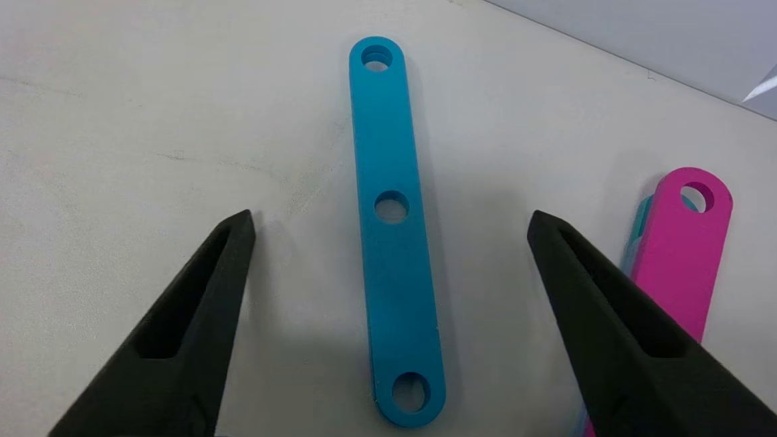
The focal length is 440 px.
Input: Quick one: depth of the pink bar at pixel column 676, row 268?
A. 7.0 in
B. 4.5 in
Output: B.
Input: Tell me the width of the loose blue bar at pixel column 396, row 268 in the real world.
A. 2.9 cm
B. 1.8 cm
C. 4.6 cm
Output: B.
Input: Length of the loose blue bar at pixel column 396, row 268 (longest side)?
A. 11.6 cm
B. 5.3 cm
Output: A.
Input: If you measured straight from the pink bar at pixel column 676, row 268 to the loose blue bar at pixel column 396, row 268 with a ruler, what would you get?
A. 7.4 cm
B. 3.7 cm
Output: A.
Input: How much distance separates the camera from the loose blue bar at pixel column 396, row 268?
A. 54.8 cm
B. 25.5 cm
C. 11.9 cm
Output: C.
